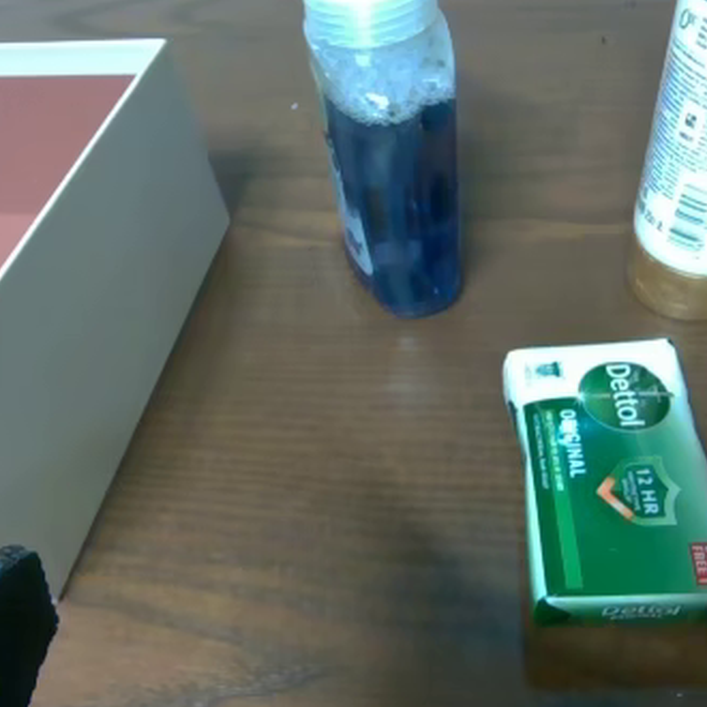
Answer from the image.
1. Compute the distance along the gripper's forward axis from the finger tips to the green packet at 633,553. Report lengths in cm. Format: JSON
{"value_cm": 6.9}
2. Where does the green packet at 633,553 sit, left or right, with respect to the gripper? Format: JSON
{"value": "right"}
